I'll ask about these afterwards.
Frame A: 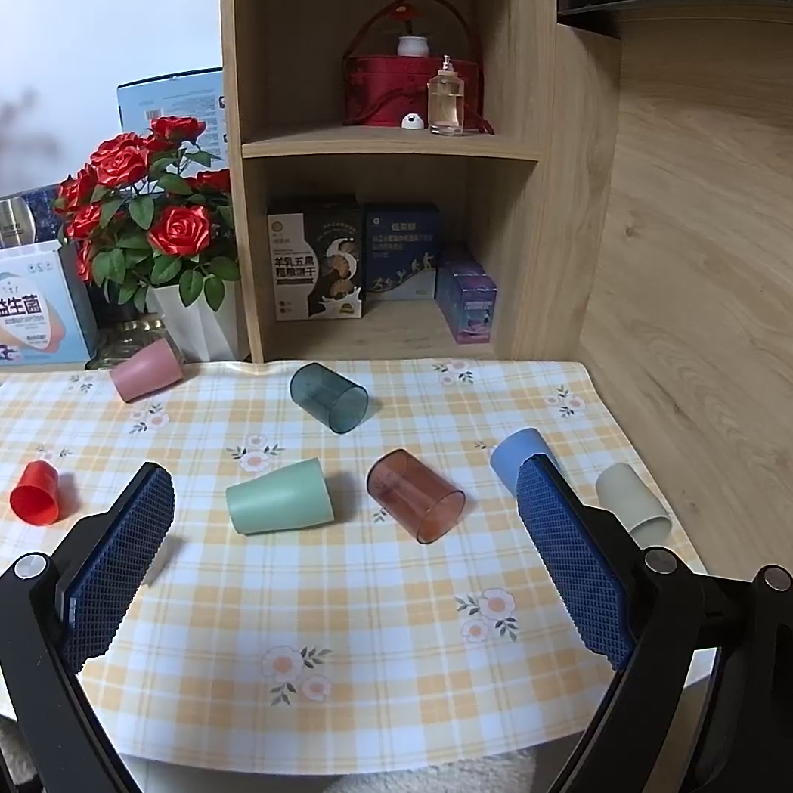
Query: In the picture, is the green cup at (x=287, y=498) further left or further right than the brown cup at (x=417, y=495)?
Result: left
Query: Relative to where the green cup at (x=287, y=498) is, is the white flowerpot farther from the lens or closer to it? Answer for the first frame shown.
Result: farther
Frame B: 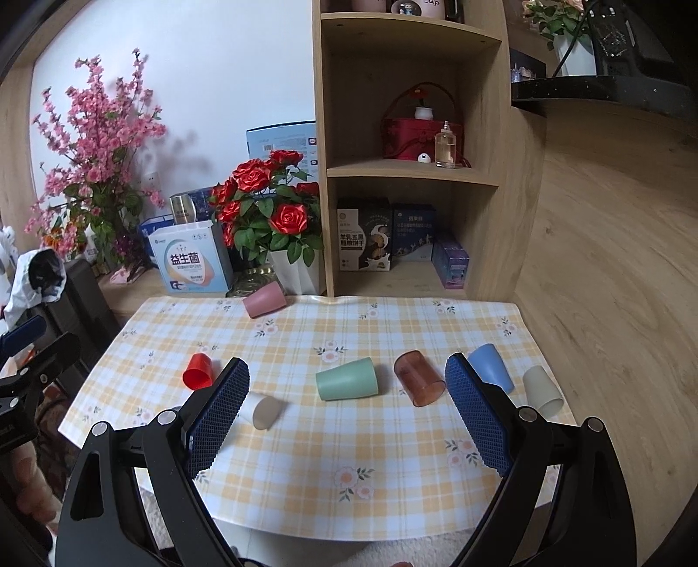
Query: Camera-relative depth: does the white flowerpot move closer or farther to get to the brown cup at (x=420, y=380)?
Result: closer
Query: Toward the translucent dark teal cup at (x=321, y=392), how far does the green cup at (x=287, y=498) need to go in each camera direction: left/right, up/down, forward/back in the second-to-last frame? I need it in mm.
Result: 28 mm to the right, then 93 mm up, then 157 mm forward
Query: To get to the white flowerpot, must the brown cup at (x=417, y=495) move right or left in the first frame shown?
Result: left
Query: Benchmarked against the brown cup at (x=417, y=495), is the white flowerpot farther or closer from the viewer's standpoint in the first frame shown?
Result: farther
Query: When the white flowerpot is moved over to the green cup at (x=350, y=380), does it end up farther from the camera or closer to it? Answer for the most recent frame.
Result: closer
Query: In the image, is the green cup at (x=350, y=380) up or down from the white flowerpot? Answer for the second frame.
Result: down
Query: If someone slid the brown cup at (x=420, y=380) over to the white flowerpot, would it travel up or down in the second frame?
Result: up
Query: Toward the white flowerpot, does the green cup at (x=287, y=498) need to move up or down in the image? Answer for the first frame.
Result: up
